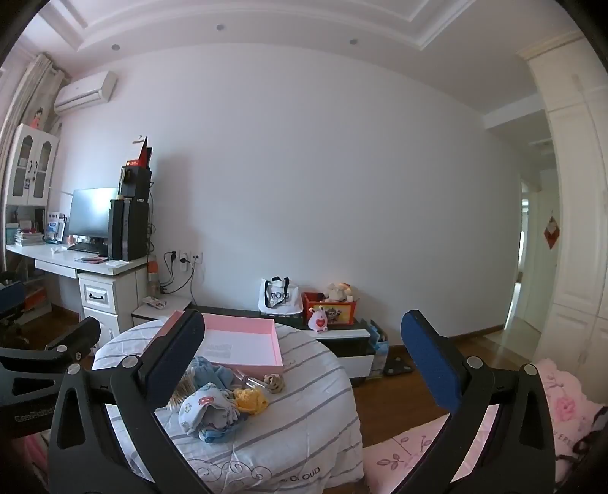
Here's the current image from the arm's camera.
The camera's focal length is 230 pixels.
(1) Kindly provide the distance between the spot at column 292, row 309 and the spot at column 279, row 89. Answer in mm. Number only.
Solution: 1686
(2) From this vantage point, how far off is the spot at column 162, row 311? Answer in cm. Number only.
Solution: 125.4
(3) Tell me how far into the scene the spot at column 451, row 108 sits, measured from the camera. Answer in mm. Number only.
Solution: 1861
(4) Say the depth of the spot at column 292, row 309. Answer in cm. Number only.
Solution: 151.7
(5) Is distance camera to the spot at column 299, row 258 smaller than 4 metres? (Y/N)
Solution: Y.
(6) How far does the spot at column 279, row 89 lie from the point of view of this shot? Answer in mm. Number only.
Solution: 1580
